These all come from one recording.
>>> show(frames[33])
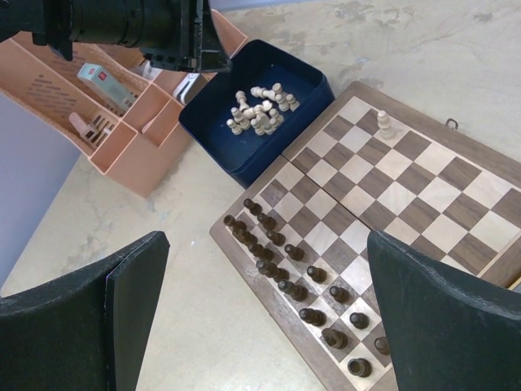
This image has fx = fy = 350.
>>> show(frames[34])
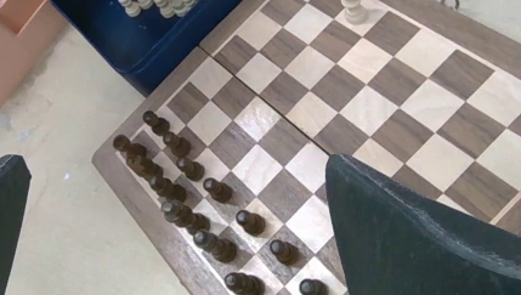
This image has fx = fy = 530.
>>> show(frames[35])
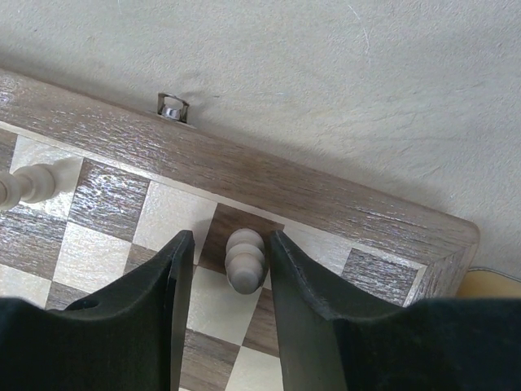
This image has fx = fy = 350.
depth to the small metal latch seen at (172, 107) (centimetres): 15.6
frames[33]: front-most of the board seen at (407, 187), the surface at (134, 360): surface at (134, 360)
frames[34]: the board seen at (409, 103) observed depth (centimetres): 39.4
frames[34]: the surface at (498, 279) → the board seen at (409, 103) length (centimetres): 33.0
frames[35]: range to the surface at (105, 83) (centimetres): 16.7
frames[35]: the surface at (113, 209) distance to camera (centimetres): 15.1
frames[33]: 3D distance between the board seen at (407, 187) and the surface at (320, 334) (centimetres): 18.1
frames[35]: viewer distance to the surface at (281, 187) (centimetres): 15.2
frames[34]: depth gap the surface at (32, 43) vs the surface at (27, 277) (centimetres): 8.8
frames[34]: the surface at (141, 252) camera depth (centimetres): 44.4
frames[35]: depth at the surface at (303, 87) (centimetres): 17.1
